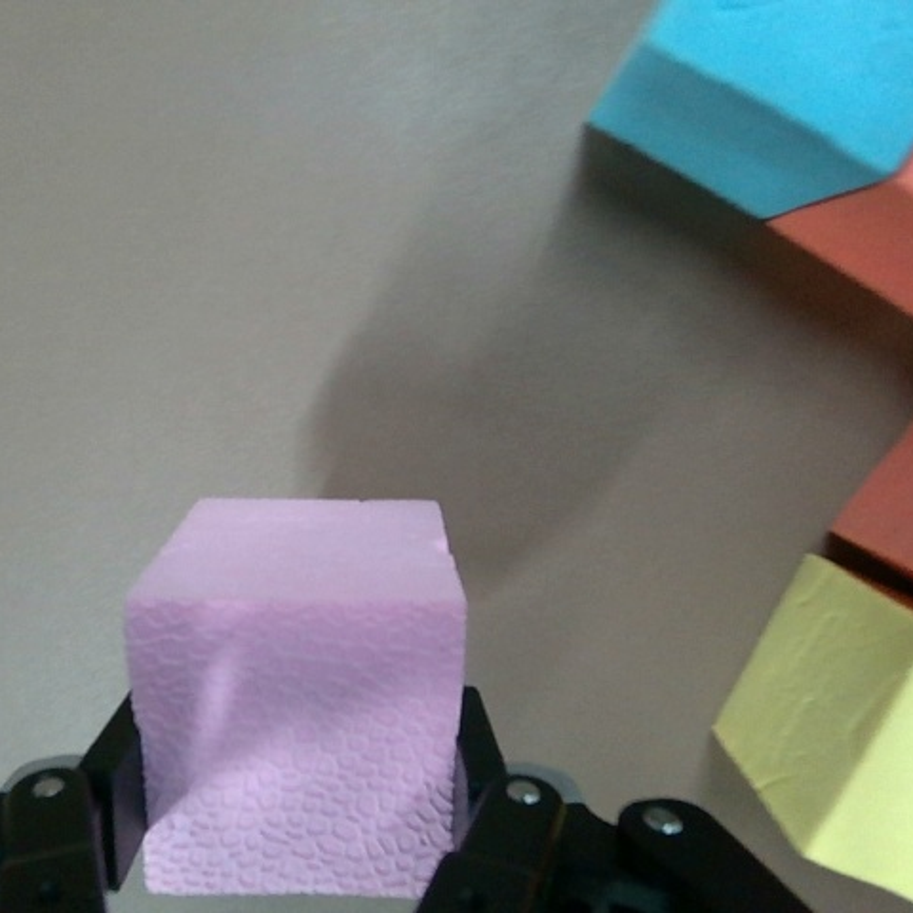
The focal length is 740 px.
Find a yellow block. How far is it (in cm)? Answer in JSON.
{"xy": [834, 723], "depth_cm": 18.5}
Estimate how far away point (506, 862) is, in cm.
9.1
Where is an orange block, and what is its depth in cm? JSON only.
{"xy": [885, 233], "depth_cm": 17.3}
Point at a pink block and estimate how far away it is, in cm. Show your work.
Location: (297, 626)
Edges: (134, 695), (459, 700)
Apparent span = √((459 − 134)² + (700 − 695)²) = 325 px
Physical span ≈ 5.6 cm
Depth = focal length × physical span ÷ apparent span = 740 × 5.6 ÷ 325 = 12.8 cm
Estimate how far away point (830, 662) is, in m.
0.20
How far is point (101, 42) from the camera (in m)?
0.22
